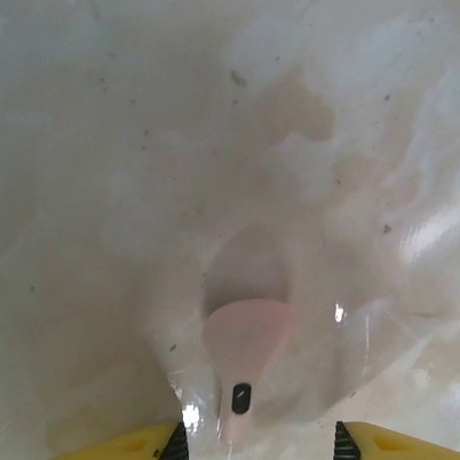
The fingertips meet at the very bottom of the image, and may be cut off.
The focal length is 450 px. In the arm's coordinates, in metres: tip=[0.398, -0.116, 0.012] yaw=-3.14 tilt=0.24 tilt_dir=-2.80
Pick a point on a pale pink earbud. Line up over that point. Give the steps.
Pale pink earbud: pixel (243, 349)
Going straight down, the gripper lands at: (258, 429)
Error right in the image ≈ -0.003 m
Error up in the image ≈ 0.021 m
Image right, in the arm's axes = (cos(yaw), sin(yaw)) = (cos(-3.14), sin(-3.14)) = (-1.000, -0.002)
Image up, in the arm's axes = (-sin(yaw), cos(yaw)) = (0.002, -1.000)
Move = error right × image right + error up × image up = -0.003 × (-1.000, -0.002) + 0.021 × (0.002, -1.000) = (0.003, -0.021) m
Goal = tip + move = (0.398, -0.116) + (0.003, -0.021) = (0.401, -0.137) m
Length of the move = √(0.003² + (-0.021)²) = 0.021 m
Lined up to begin with (within 0.02 m)? 0.021 ≥ 0.02, so no
